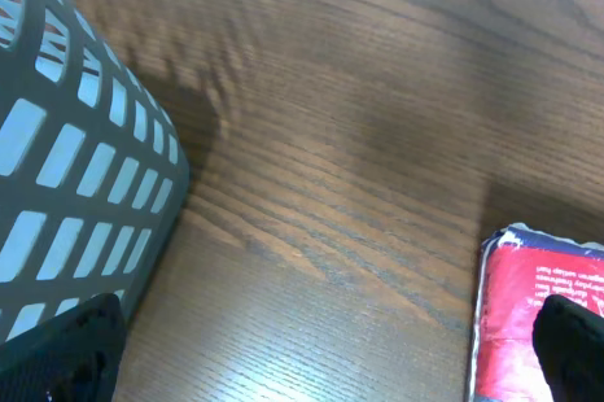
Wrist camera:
- is the large grey plastic basket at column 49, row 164 more right than the gripper fingers
- no
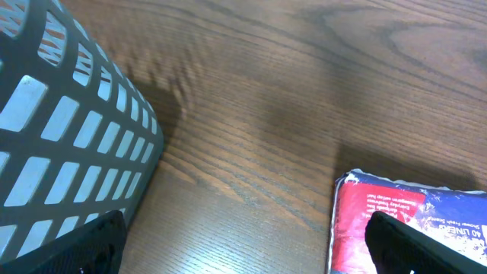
- is the large grey plastic basket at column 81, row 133 more right than the gripper fingers
- no
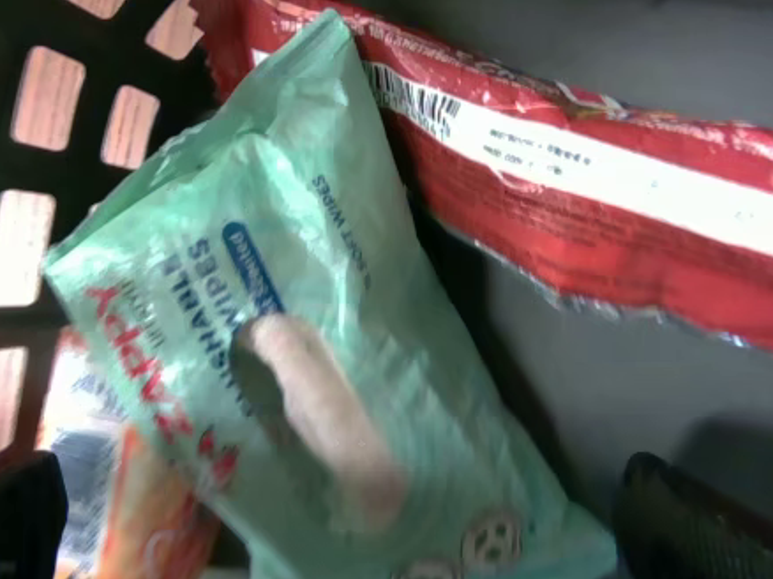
- is the wipes pack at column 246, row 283 more right than the gripper fingers
- no
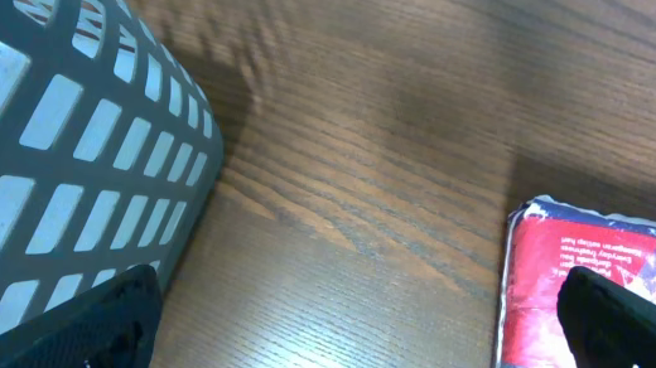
- is the large grey plastic basket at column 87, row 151 more right than the gripper fingers
- no
